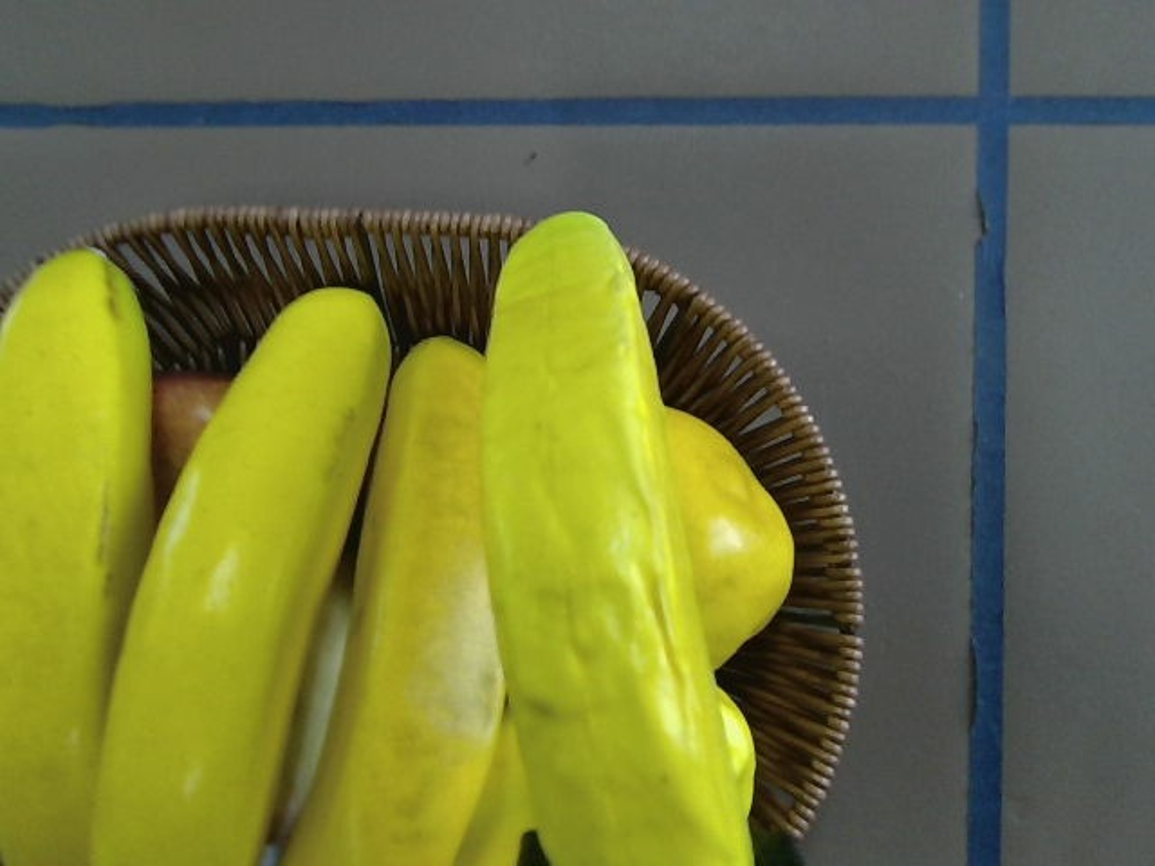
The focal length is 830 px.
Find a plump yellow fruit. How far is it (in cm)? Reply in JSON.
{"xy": [591, 578], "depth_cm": 12.0}
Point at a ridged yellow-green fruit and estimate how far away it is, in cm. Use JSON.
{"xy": [74, 338], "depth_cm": 21.4}
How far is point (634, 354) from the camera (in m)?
0.138
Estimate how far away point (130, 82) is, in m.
0.324
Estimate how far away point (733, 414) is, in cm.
25.3
